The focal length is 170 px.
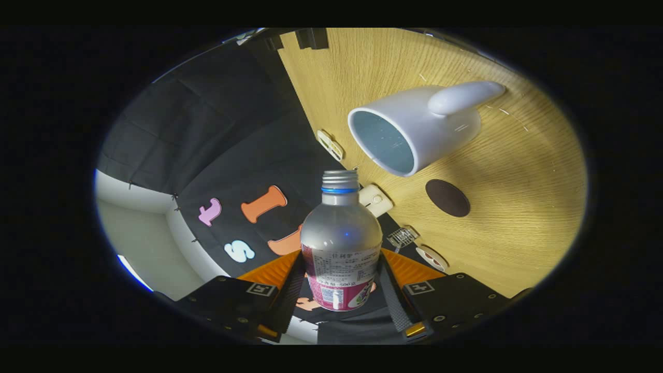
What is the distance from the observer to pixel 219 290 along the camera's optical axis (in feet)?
0.200

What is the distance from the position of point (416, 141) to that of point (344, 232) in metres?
0.077

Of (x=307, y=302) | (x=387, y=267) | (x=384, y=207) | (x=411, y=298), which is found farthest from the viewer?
(x=307, y=302)

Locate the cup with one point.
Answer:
(414, 129)

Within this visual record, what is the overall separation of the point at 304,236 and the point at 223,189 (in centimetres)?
116.5

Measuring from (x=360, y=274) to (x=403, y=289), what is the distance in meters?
0.043

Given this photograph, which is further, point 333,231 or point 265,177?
point 265,177

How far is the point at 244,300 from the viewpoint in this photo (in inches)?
2.29

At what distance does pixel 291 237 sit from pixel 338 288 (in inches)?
37.87

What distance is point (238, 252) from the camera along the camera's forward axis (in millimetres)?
976

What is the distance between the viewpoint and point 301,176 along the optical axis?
1026 millimetres

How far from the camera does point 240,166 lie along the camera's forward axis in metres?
0.997

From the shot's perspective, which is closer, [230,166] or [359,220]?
[359,220]

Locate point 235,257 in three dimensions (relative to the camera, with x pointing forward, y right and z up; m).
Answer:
(0.971, -0.701, -0.517)

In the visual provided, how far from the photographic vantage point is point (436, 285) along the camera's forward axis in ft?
0.215

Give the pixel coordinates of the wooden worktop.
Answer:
(518, 207)

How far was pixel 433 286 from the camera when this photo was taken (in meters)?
0.065

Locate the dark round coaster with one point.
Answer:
(448, 198)

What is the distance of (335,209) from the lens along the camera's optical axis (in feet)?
0.381

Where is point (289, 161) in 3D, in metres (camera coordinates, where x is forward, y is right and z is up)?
(1.034, -0.292, 0.233)
